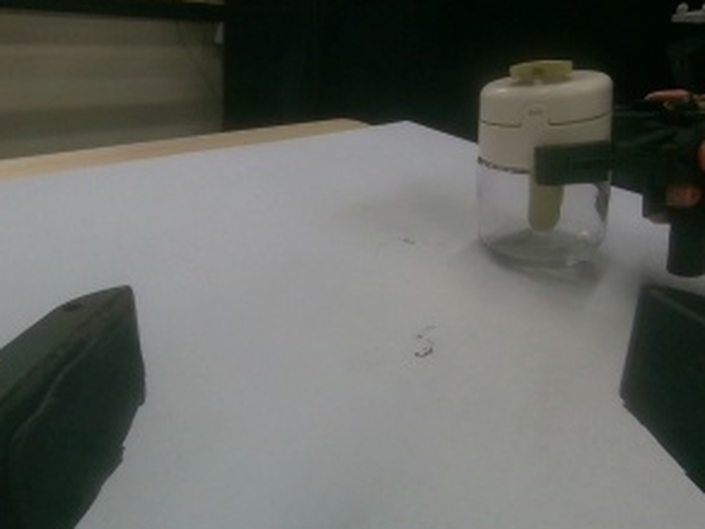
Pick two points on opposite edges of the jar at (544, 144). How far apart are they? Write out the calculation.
Real size ≈ 12.8 cm
Opposite edges: (544, 61), (544, 264)
Size in pixels = 264 - 61 = 203 px
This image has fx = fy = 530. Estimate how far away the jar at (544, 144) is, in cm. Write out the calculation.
Depth = focal length * real size / size in pixels = 530 * 12.8 / 203 = 33.4 cm
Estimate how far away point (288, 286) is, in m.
0.301
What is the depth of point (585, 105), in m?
0.307
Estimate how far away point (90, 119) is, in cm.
156.9
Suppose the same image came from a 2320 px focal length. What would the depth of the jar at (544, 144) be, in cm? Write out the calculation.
Depth = focal length * real size / size in pixels = 2320 * 12.8 / 203 = 146.3 cm
